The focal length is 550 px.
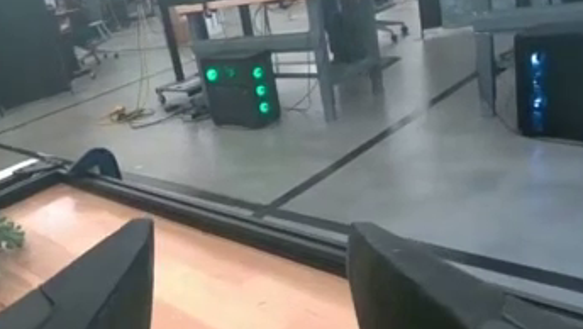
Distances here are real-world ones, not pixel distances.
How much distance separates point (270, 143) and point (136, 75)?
210.8cm

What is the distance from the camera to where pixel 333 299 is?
0.427m

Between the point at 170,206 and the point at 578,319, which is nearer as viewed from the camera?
the point at 578,319

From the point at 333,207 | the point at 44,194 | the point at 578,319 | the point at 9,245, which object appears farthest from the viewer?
the point at 333,207

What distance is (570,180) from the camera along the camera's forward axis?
2.599 meters

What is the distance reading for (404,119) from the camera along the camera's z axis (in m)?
3.485

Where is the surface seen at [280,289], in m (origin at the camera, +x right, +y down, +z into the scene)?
(-0.010, 0.101, 0.450)

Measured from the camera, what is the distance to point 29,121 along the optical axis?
4.384 meters

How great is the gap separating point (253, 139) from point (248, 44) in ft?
2.320

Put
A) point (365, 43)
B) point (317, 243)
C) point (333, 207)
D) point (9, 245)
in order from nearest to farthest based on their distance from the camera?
point (317, 243)
point (9, 245)
point (333, 207)
point (365, 43)

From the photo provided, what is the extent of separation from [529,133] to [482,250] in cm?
122.4

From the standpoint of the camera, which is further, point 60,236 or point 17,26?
point 17,26

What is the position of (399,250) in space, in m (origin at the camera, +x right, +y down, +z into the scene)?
(0.017, 0.014, 0.095)

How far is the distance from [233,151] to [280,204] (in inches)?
30.27

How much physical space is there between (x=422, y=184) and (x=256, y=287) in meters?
2.381

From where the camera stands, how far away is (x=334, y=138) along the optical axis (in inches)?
129.23

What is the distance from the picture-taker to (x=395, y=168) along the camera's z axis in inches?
115.06

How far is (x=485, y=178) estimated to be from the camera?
2.710m

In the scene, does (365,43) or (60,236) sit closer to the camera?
(60,236)

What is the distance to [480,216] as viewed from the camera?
2.404 metres

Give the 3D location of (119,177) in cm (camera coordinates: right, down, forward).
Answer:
(-25.6, 1.9, 78.5)

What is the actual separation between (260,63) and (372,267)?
352.2 cm

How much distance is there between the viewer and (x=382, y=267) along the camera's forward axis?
0.094 meters
